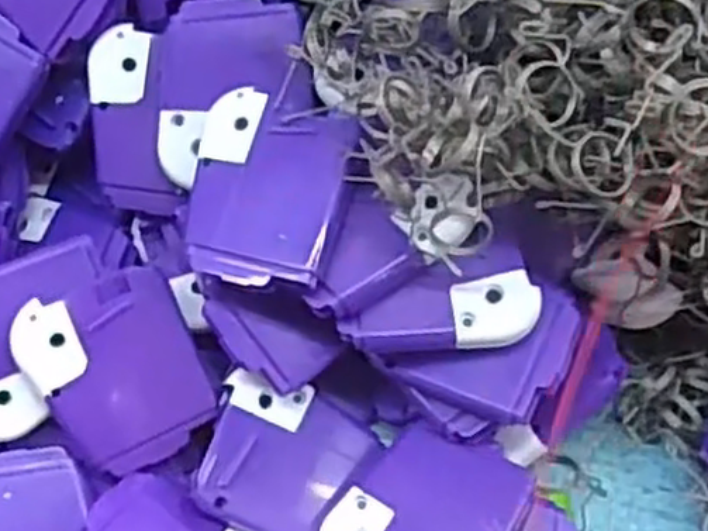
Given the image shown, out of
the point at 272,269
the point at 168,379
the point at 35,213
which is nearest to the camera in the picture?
the point at 272,269

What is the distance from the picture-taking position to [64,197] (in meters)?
0.372

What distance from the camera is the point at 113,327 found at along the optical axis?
31.4 cm

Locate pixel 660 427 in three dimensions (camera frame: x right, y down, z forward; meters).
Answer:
(0.106, 0.056, 0.343)

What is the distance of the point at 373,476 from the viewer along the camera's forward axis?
0.323 metres

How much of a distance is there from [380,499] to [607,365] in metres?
0.086

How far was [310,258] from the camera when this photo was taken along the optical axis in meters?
0.290

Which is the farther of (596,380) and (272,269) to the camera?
(596,380)

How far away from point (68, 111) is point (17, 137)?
0.020 meters

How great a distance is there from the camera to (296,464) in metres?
0.332

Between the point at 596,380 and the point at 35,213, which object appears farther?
the point at 35,213

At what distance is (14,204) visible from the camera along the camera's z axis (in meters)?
0.345

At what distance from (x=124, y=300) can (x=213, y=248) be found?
40mm

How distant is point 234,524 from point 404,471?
0.058 meters

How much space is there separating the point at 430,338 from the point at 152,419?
0.095m

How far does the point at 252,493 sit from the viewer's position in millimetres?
322

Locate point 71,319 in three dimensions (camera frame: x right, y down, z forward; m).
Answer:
(-0.090, 0.017, 0.309)

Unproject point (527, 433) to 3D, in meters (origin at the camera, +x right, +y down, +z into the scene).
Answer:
(0.057, 0.055, 0.327)

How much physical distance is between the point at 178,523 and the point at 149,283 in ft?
0.254

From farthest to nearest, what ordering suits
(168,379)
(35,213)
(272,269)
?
(35,213) > (168,379) > (272,269)

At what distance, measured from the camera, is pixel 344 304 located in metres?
0.298

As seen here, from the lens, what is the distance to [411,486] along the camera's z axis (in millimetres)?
318

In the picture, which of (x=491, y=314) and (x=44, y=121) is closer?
(x=491, y=314)
